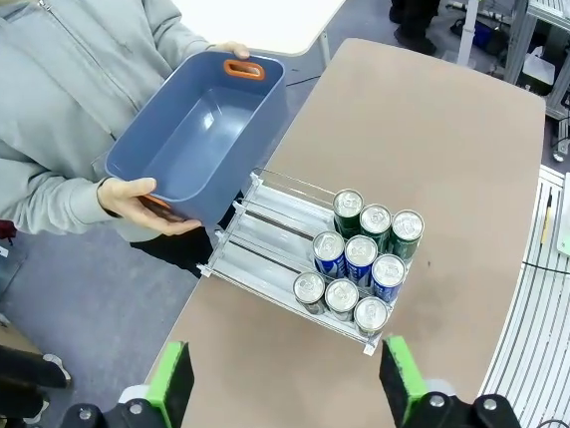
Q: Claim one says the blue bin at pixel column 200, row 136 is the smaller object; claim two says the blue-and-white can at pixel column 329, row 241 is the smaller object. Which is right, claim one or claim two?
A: claim two
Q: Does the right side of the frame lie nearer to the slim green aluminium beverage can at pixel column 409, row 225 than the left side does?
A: yes
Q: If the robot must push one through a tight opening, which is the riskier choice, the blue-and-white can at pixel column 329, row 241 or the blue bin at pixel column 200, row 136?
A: the blue bin
